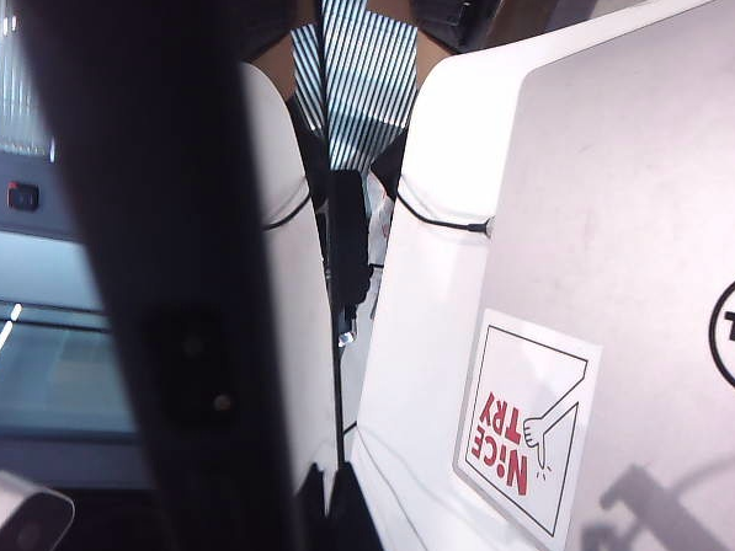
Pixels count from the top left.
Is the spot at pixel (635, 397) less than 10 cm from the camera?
no
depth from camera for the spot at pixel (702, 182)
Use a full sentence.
In camera coordinates, the spot at pixel (702, 182) has a depth of 19.5 cm.
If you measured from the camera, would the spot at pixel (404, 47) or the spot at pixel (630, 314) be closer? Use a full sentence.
In the depth comparison of the spot at pixel (404, 47) and the spot at pixel (630, 314), the closer one is the spot at pixel (630, 314).
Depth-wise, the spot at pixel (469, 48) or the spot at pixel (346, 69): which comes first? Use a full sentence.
Between the spot at pixel (469, 48) and the spot at pixel (346, 69), the one more in the foreground is the spot at pixel (469, 48).
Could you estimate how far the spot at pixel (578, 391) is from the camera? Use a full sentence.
The depth at the spot at pixel (578, 391) is 23.7 cm.
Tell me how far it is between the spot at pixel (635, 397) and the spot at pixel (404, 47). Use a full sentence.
The vector from the spot at pixel (635, 397) to the spot at pixel (404, 47) has a length of 204.9 cm.
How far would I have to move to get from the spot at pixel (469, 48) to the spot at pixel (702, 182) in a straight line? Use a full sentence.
The estimated distance from the spot at pixel (702, 182) to the spot at pixel (469, 48) is 149.2 cm.
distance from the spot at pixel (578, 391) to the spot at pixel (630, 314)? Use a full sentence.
The straight-line distance between the spot at pixel (578, 391) and the spot at pixel (630, 314) is 4.2 cm.
